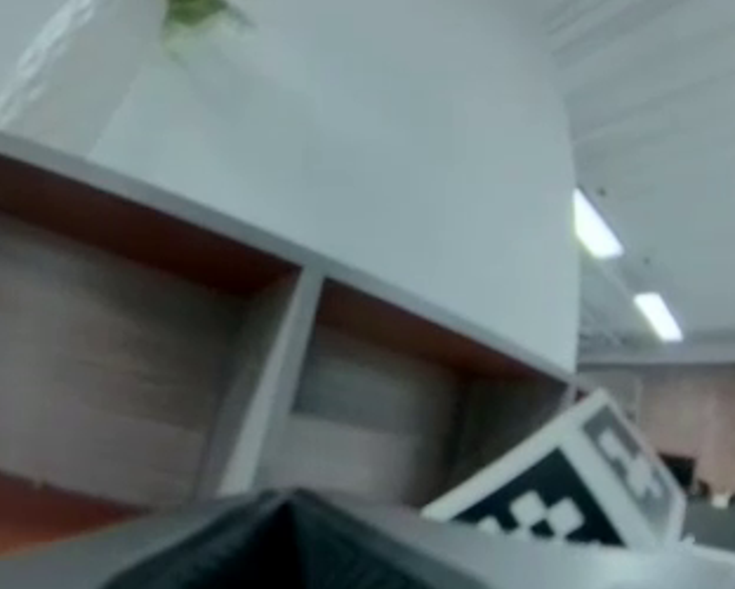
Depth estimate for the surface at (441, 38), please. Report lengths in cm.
57
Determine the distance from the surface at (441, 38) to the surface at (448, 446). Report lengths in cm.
65
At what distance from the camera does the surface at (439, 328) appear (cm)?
26
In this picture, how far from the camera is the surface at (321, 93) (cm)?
39
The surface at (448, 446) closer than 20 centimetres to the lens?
No.
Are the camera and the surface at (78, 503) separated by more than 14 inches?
No.
